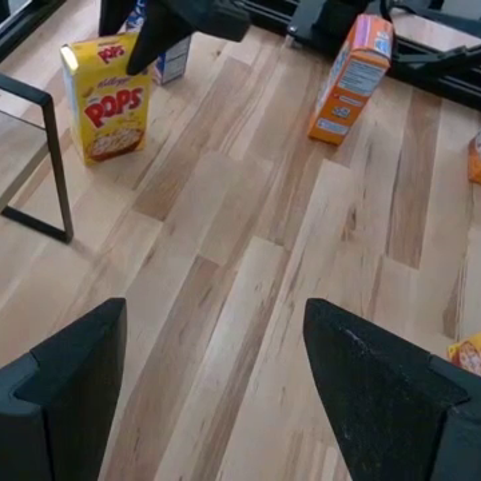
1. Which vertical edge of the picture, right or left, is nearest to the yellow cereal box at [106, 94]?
Left.
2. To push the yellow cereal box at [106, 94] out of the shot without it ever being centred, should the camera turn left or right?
Right.
